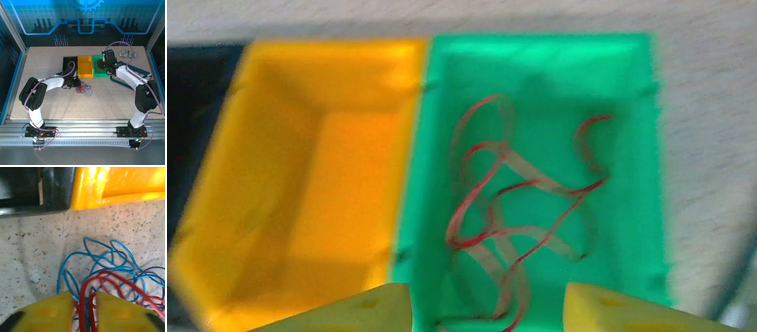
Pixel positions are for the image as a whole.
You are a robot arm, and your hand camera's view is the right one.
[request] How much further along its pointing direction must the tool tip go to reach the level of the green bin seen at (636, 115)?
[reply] About 10.6 centimetres
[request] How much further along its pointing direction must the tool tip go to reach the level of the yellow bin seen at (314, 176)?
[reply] About 18.2 centimetres
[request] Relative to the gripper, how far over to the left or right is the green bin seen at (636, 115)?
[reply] Right: 7.3 centimetres
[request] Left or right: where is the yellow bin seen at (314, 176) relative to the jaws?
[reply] Left
